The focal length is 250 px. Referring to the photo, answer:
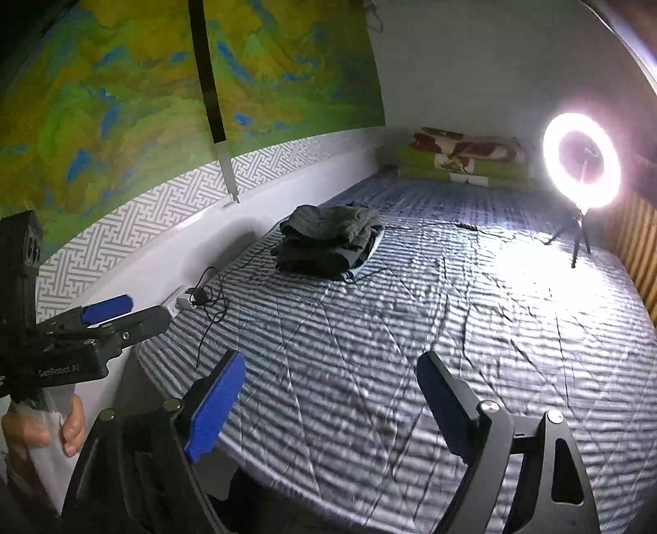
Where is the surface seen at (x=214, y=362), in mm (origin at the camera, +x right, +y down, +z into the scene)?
(-254, 179, 490)

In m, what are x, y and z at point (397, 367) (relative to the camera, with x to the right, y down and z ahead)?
(0.112, 0.150, 0.413)

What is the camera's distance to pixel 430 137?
1312 mm

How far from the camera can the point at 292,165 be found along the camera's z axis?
1004 mm

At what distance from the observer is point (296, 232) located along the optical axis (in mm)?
707

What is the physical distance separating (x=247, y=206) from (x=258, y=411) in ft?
2.414

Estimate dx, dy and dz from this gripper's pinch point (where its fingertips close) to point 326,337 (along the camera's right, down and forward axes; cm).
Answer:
(-1.3, 7.9, 37.6)

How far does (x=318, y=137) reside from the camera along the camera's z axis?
1.084 metres

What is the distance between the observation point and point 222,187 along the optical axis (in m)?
0.755

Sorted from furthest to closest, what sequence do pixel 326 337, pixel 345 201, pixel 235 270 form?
1. pixel 345 201
2. pixel 235 270
3. pixel 326 337

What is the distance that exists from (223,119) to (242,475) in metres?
0.925

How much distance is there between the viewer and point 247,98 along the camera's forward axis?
0.704m

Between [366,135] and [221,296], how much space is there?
1.333m

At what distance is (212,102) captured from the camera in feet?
1.969

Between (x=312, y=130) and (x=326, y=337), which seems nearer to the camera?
(x=326, y=337)

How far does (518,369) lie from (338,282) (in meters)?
0.462

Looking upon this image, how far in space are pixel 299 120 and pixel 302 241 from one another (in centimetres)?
64.2

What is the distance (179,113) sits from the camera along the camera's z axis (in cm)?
52.8

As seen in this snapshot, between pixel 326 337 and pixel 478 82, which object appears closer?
pixel 326 337

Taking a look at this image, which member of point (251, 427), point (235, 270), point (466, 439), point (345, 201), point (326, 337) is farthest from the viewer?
point (345, 201)

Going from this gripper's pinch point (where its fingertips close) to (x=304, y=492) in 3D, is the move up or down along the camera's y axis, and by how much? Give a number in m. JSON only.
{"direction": "down", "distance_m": 0.251}

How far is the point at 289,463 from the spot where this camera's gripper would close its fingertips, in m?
0.292

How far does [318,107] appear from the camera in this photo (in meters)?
1.021

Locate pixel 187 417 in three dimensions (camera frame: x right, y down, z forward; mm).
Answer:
(-52, 50, 72)

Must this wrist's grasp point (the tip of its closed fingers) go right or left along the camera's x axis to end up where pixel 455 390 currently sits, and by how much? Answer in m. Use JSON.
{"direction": "right", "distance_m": 0.048}

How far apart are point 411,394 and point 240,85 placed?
3.305 ft
